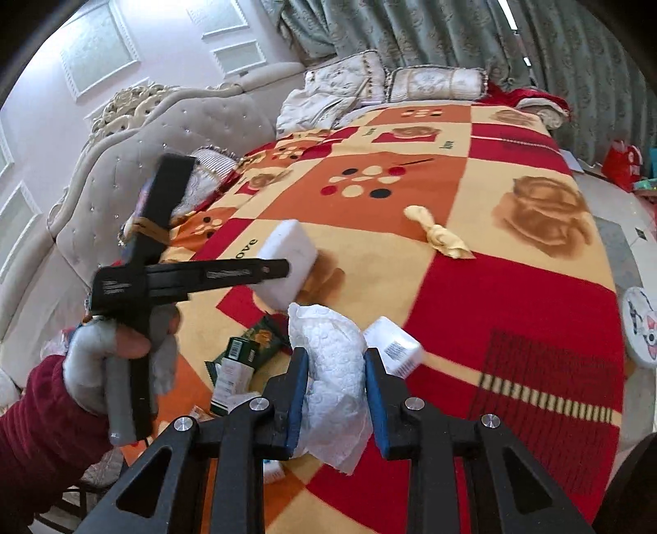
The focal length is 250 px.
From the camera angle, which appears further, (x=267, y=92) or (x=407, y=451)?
(x=267, y=92)

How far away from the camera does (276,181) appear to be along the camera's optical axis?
555 mm

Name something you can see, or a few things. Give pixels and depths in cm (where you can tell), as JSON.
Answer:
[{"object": "dark red sleeve", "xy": [37, 435]}, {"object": "small green carton", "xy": [238, 353], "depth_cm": 21.0}, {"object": "crumpled white paper towel", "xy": [332, 369], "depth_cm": 10.7}, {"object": "barcode", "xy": [393, 349], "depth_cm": 17.4}, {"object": "tufted grey headboard", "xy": [136, 164], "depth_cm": 81.8}, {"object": "twisted yellow wrapper", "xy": [437, 238], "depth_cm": 24.6}]

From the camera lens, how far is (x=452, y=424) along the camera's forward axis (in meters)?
0.068

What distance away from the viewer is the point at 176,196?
0.135m

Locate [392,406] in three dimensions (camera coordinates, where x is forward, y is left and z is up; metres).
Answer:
(0.077, -0.021, -0.038)

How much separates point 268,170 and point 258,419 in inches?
39.81

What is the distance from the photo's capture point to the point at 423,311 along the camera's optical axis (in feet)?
0.700

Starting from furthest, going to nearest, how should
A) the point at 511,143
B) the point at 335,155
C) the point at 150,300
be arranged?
the point at 335,155 → the point at 511,143 → the point at 150,300

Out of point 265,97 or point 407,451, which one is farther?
point 265,97

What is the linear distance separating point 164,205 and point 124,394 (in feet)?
0.435

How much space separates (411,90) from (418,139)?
1.095 m

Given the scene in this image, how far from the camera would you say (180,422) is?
6.3cm

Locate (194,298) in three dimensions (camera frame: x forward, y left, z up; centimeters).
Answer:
(35.8, 21.3, -1.0)

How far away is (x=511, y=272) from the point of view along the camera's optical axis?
0.203 metres

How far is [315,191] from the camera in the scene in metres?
0.441

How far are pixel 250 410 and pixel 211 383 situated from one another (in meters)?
0.208

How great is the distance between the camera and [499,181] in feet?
0.973
